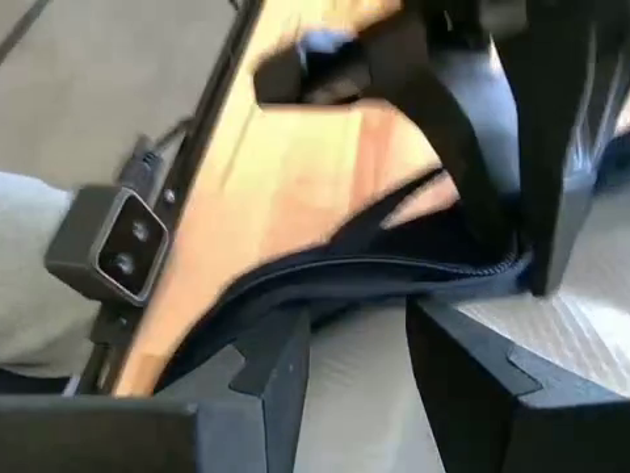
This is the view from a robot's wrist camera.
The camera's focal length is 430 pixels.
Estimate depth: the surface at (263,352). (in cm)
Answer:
7.1cm
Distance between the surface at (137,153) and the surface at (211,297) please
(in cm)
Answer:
8.8cm
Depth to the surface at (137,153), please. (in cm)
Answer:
22.9cm
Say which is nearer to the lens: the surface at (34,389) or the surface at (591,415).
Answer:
the surface at (591,415)
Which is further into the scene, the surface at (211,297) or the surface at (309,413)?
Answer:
the surface at (211,297)
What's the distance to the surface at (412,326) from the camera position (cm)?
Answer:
9.8cm
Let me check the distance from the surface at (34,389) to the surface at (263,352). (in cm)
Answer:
48.2cm
